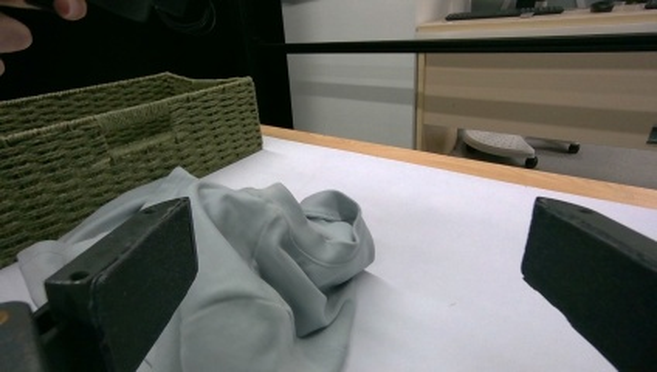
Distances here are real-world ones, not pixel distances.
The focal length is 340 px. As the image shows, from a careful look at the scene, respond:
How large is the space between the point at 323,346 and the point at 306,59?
1569 mm

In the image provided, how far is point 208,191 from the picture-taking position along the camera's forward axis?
0.194 metres

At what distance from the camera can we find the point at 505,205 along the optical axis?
358 mm

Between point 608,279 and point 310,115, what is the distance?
5.676 feet

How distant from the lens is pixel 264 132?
0.662m

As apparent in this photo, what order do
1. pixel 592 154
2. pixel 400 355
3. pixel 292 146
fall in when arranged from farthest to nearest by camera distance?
1. pixel 592 154
2. pixel 292 146
3. pixel 400 355

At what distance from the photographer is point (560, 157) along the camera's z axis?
1.789m

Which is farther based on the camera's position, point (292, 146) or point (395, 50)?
point (395, 50)

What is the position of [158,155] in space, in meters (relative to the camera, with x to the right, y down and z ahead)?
(-0.217, -0.038, 0.432)

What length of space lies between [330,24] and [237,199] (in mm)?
1447

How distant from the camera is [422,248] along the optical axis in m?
0.305

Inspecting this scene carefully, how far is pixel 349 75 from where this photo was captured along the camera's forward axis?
5.049ft

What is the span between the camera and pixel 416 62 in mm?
1371

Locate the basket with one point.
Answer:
(116,146)

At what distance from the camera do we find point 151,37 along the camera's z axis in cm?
118.3

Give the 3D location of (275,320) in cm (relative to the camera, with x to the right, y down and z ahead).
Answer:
(-2.8, 7.1, 17.8)

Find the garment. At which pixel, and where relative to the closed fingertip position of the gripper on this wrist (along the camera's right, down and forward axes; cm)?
(271,256), offset (-4.2, 3.6, 9.0)

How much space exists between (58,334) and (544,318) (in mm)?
267

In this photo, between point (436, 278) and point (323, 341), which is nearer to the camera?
point (323, 341)
